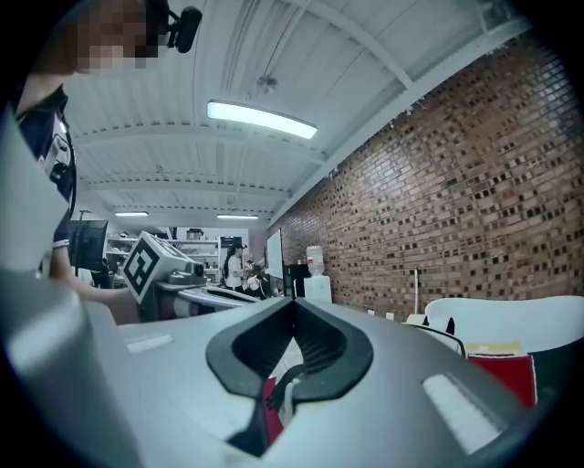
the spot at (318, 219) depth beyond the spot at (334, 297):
0.45 m.
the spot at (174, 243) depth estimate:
3.62 m.
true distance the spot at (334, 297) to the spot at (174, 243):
4.82 m.
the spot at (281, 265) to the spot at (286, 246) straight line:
1.42 m.
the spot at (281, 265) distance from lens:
2.26 m.
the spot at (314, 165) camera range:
2.58 m.
